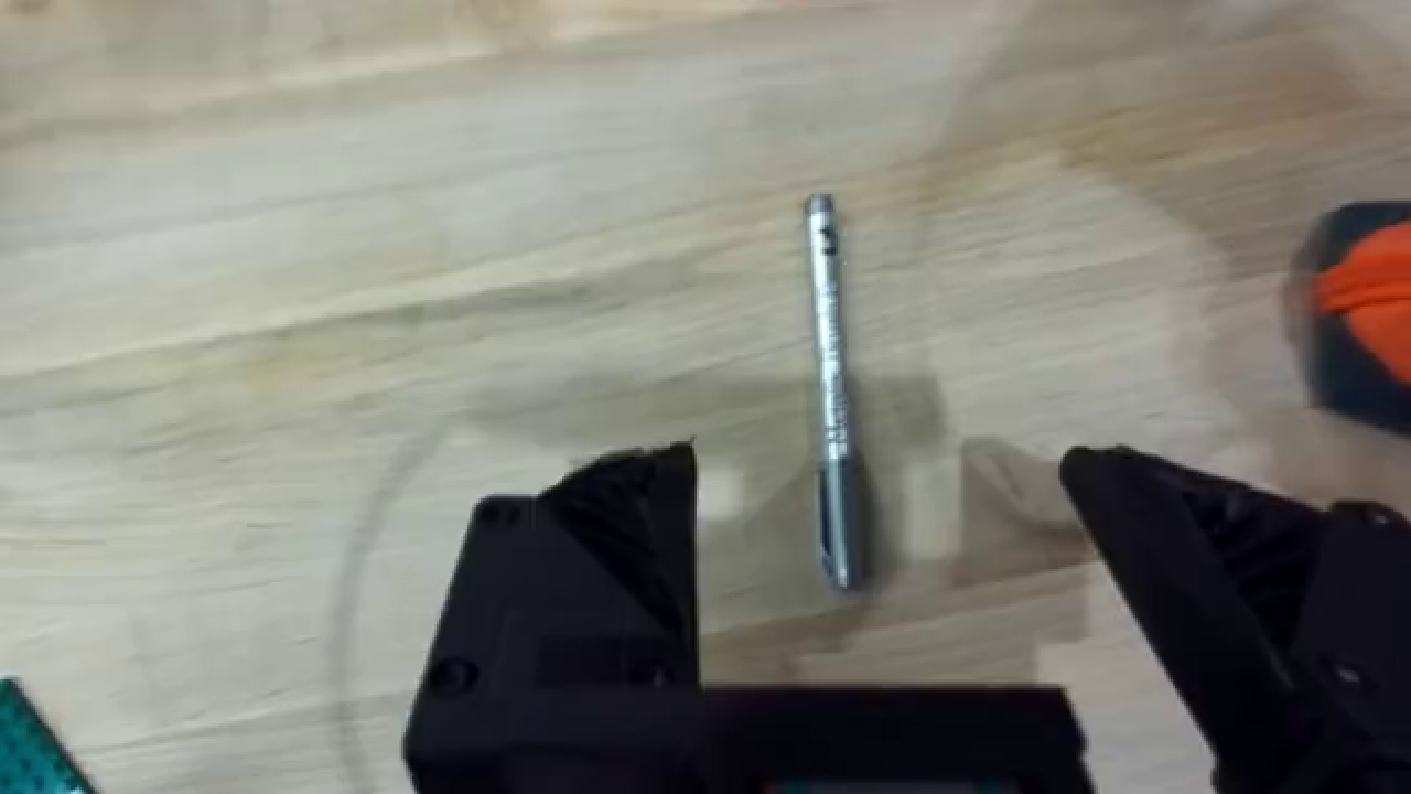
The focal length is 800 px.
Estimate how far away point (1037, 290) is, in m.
0.299
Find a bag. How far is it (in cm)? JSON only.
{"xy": [1372, 312], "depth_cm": 25.6}
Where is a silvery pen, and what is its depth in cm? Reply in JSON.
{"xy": [832, 398], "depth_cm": 28.7}
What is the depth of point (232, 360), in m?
0.298
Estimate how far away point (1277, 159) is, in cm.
30.4
